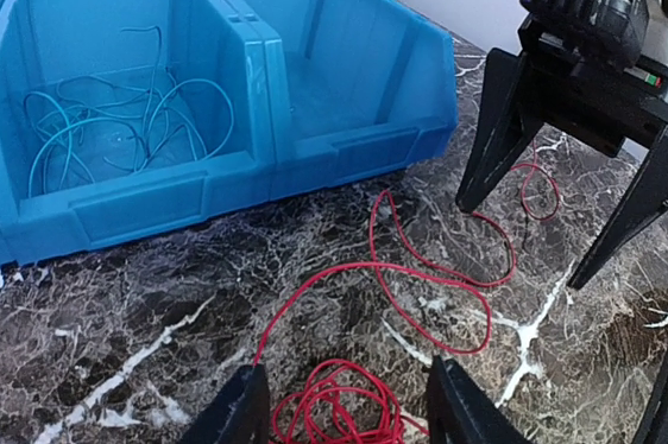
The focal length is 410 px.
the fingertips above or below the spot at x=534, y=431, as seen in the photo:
above
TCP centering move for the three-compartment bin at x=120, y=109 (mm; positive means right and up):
[-187, +5]
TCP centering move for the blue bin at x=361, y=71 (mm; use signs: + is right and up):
[+16, +17]
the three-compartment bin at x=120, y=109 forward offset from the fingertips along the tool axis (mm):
235
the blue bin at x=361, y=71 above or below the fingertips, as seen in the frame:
above
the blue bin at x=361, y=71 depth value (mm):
367
